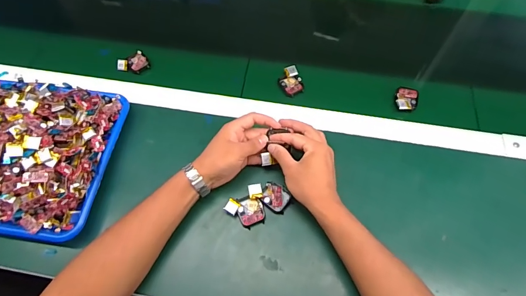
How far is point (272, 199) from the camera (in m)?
0.495
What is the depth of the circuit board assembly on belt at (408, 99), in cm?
58.3
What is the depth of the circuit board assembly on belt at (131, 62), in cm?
62.4
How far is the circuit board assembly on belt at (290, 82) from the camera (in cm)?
60.0
